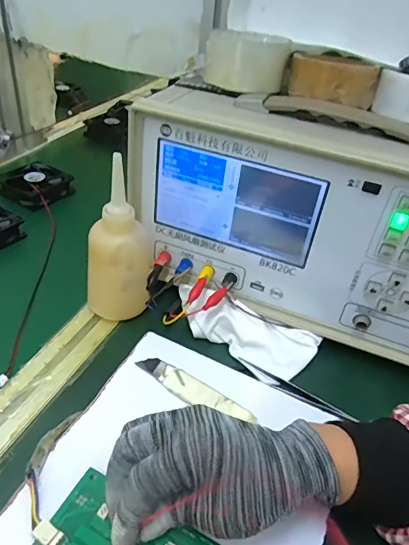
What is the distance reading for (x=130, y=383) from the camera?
0.365 meters

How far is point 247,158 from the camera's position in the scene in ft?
1.225

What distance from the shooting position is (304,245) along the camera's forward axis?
0.401 m

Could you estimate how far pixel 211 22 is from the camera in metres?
0.483

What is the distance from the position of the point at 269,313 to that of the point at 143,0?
16.20 inches

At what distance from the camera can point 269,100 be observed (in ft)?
1.308

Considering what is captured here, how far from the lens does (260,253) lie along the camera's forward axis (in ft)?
1.384

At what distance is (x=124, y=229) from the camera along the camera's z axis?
0.394 metres

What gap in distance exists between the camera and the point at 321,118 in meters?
0.384

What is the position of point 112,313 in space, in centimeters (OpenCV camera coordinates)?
(-9.3, 4.2, 44.0)

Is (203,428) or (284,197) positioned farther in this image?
(284,197)

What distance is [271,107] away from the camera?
395 mm

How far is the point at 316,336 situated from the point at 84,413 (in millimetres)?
229

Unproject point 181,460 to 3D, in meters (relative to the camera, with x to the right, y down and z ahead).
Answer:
(-0.013, 0.107, 0.248)

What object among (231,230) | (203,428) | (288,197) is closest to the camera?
(203,428)

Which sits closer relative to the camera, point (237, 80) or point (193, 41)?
point (237, 80)

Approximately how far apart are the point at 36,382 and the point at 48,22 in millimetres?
499

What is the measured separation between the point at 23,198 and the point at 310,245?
1.341 ft

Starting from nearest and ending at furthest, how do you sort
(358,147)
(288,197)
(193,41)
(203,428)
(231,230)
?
(203,428) → (358,147) → (288,197) → (231,230) → (193,41)

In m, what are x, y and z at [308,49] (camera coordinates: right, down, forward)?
(0.107, -0.229, 0.447)

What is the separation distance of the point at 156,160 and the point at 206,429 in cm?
25.4

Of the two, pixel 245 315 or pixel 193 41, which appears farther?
pixel 193 41

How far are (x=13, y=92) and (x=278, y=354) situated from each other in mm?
569
